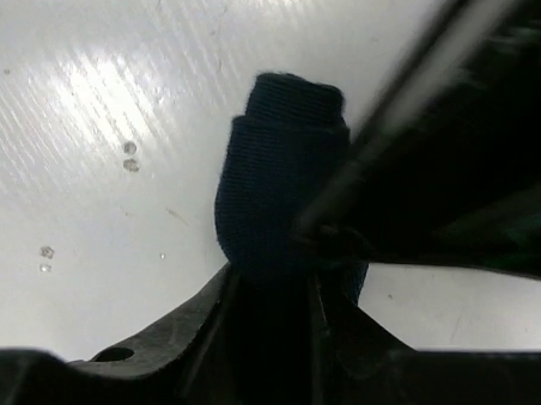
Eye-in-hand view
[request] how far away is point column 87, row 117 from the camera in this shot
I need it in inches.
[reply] 5.6 inches
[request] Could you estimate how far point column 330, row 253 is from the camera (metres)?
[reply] 0.111 metres
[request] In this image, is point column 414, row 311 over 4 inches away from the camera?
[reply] yes
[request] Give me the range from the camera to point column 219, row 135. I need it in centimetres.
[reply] 14.6 centimetres
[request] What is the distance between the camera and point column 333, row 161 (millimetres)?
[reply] 123 millimetres
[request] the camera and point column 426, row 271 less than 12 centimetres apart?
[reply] no
